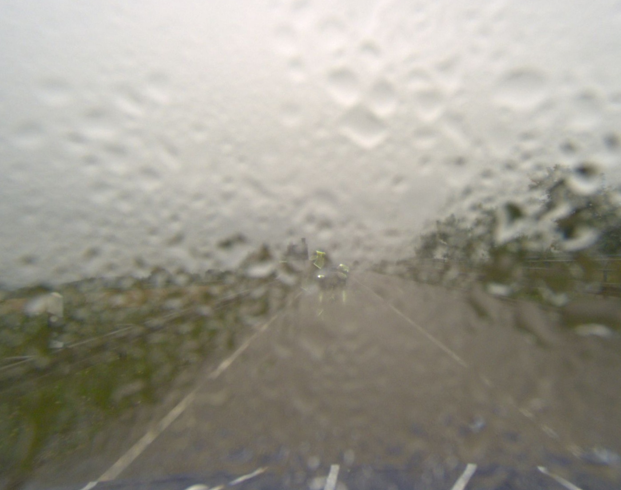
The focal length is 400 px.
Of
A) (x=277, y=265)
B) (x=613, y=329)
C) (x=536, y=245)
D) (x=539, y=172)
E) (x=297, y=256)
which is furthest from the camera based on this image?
(x=277, y=265)

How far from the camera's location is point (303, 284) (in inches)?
1148

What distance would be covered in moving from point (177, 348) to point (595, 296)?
31.8 feet

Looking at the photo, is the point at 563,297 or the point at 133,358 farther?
the point at 563,297

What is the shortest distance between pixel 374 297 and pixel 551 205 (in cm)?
1165

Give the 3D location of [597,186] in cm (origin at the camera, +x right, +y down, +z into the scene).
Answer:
(1433, -293, 1938)

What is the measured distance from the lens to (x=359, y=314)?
1197cm

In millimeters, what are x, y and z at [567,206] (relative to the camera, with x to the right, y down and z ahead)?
(13784, -2026, 20816)

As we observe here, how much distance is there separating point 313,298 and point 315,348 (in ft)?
33.5

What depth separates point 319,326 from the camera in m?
10.4

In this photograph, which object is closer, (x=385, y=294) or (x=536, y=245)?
(x=385, y=294)

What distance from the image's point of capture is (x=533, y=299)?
38.9ft

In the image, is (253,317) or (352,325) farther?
(253,317)

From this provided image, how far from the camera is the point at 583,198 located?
1918 cm

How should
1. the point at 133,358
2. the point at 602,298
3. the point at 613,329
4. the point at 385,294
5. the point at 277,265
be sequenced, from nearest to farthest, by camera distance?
the point at 133,358, the point at 613,329, the point at 602,298, the point at 385,294, the point at 277,265

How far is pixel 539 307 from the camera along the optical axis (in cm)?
1120

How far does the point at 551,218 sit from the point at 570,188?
362 centimetres

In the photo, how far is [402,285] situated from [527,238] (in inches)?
449

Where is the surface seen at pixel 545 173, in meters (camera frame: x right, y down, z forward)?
(12.34, -3.74, 20.55)

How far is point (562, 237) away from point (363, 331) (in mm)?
18425

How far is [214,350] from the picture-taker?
776cm

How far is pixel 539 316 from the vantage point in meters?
10.8

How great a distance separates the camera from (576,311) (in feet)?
31.5
